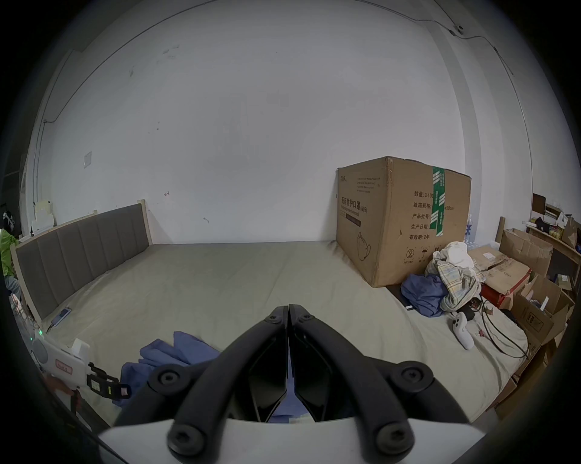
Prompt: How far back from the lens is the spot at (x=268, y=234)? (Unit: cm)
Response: 118.8 cm

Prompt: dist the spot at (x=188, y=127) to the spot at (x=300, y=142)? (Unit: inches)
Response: 32.7 in

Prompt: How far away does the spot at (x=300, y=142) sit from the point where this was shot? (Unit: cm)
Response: 102.2 cm

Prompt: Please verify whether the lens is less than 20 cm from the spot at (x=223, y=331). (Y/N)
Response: N

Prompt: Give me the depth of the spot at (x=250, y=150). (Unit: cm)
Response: 102.8 cm

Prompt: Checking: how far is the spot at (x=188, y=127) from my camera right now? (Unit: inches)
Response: 37.4 in

